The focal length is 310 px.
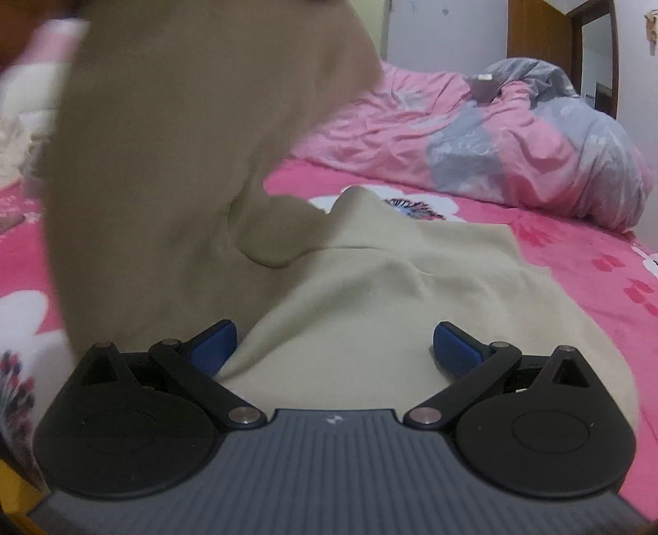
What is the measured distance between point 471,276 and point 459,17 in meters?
2.781

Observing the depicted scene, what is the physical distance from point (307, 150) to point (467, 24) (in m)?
2.344

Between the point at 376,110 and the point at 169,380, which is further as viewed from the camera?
the point at 376,110

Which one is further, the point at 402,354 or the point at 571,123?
the point at 571,123

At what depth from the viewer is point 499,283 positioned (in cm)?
17.6

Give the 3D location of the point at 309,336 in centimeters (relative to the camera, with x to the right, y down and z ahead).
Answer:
(-1.1, 3.6, 12.8)

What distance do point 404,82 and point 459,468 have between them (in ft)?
3.218

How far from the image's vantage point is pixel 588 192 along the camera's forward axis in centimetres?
45.0

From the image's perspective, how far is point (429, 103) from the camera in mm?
761

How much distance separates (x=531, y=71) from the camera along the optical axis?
602mm

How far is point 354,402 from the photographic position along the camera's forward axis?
0.340ft

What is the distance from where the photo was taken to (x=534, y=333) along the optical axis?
0.140 m

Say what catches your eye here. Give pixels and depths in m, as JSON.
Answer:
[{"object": "beige garment", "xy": [394, 288], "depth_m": 0.152}, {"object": "crumpled duvet", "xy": [513, 139], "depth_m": 0.484}, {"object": "pink bed", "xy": [576, 255], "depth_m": 0.335}]

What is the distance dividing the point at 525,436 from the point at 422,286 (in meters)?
0.118

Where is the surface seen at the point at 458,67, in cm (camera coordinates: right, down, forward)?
(102.5, -153.0, 203.7)

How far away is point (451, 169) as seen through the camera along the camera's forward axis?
1.716ft

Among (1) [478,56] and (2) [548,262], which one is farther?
(1) [478,56]

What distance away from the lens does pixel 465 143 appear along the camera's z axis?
20.88 inches
